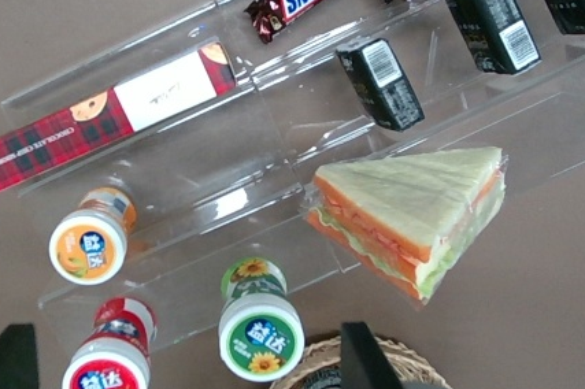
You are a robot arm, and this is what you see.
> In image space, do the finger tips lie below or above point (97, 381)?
above
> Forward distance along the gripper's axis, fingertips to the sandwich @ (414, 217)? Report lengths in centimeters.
16.6
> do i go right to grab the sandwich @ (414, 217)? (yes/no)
yes
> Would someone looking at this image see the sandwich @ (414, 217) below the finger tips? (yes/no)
no
